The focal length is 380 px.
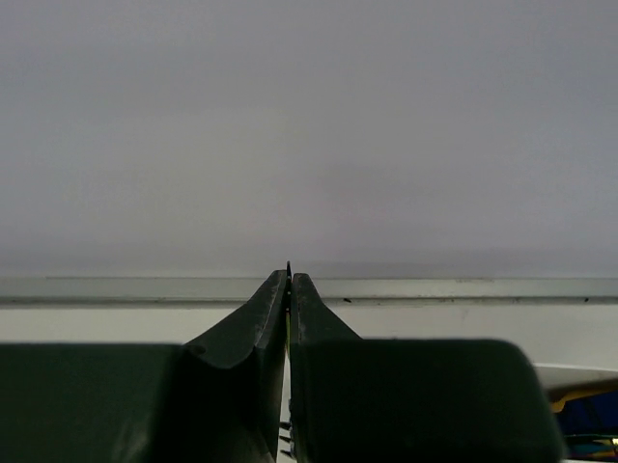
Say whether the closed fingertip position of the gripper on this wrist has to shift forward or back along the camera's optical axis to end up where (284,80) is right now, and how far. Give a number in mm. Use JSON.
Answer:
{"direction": "forward", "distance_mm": 35}

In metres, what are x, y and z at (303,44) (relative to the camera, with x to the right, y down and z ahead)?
(-0.001, -0.087, 0.169)

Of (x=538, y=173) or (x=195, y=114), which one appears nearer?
(x=195, y=114)

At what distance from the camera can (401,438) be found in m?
0.029

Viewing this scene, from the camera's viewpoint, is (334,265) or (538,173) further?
(334,265)

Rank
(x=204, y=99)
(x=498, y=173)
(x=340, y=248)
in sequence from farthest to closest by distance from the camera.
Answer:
1. (x=340, y=248)
2. (x=498, y=173)
3. (x=204, y=99)

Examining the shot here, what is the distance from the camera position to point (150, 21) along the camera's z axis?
15.8 cm

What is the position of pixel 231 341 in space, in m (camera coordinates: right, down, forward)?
(-0.016, 0.022, 0.080)

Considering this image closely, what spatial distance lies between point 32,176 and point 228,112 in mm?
142

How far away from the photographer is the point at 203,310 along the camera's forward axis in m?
0.357

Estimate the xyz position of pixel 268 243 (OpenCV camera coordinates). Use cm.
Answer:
(-3.1, 0.5, 32.0)

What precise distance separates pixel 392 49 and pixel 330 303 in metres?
0.255

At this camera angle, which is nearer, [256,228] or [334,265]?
[256,228]

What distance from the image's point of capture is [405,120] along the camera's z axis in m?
0.208

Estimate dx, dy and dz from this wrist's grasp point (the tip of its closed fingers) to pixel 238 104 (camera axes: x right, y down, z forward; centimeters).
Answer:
(-2.9, -8.6, 4.7)

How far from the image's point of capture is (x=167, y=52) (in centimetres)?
17.0

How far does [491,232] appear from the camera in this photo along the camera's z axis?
312 millimetres

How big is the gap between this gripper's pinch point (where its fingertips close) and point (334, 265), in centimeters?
21.2

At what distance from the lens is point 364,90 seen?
0.191 m

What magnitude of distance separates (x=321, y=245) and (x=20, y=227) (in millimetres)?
237

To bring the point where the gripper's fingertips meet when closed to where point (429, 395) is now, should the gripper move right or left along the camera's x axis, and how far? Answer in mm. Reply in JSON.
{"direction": "right", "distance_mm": 16}

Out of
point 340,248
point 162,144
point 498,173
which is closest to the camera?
point 162,144

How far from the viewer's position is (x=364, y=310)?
36.5 cm

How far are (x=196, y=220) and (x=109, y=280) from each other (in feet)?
0.490

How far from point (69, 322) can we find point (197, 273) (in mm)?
124

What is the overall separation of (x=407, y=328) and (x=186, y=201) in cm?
23.0

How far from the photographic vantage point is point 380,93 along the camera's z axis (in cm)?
19.2
